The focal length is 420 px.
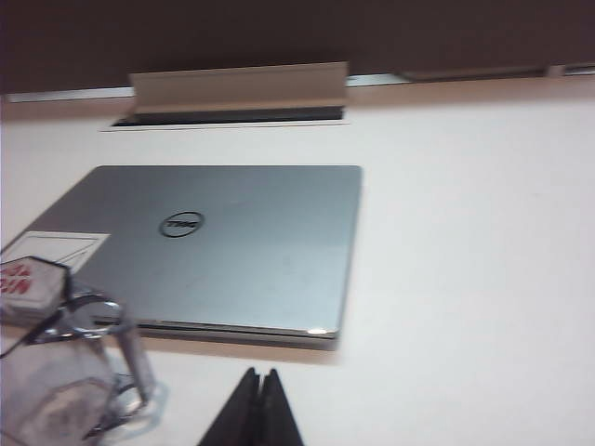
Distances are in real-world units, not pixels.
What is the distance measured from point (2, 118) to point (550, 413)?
921 millimetres

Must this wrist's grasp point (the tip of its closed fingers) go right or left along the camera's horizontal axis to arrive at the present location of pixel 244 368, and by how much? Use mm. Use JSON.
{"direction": "left", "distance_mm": 31}

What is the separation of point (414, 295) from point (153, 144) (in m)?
0.45

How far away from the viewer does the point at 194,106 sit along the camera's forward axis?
72.1 cm

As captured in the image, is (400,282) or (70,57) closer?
(400,282)

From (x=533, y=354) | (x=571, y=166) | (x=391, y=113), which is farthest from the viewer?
(x=391, y=113)

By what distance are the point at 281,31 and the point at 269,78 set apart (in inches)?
2.91

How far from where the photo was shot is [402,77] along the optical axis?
0.72m

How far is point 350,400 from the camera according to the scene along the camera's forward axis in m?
0.26

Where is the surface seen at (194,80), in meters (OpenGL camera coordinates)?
(-0.181, 0.236, -0.709)

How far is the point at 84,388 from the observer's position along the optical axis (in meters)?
0.23

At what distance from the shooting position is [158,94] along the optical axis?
733mm

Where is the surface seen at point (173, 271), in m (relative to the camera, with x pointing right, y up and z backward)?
(-0.105, -0.041, -0.344)

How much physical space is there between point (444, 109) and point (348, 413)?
0.48m

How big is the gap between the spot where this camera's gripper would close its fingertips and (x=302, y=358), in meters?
0.20

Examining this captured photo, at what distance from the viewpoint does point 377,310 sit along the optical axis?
317 millimetres

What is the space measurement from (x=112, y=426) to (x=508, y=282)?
292 mm

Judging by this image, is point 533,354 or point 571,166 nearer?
point 533,354

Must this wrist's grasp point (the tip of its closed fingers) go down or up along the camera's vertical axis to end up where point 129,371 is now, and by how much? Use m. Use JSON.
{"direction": "down", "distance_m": 0.043}

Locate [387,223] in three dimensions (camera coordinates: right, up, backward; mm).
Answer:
(80, -2, -403)

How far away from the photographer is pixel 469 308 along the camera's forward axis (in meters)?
0.31

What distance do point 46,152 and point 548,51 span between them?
0.76m

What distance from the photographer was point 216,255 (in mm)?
356

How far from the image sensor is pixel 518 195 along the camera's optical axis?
1.373 feet

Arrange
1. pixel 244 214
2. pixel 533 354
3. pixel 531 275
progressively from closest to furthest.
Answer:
pixel 533 354 → pixel 531 275 → pixel 244 214

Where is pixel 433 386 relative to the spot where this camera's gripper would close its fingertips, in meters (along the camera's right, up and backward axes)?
(0.090, -0.065, -0.168)
